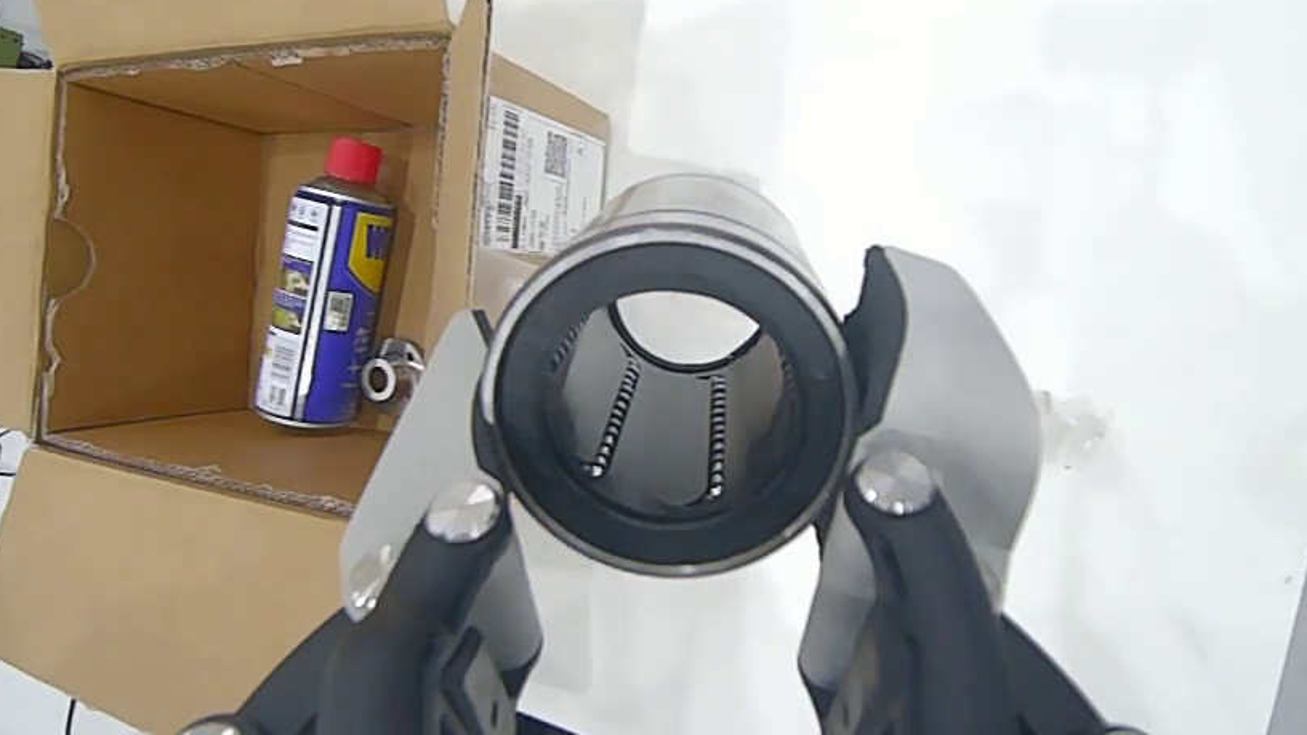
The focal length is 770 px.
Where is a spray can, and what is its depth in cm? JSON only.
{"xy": [340, 224], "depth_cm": 49.3}
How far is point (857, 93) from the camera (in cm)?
44.1
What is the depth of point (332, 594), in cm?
36.3
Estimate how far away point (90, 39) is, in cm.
42.9
